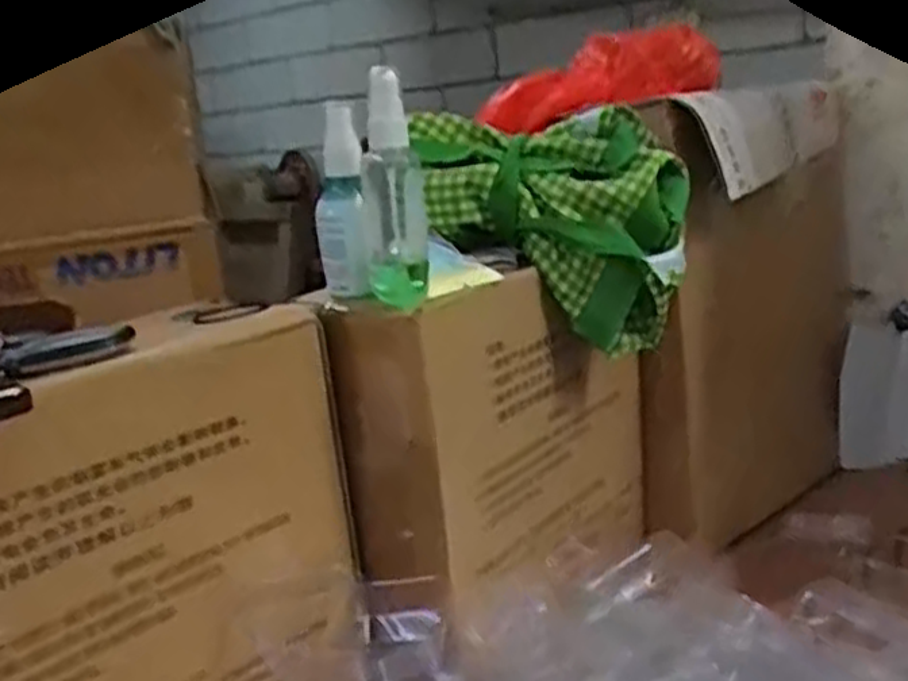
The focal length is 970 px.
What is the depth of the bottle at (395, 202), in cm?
57.6
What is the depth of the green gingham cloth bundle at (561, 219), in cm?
67.8
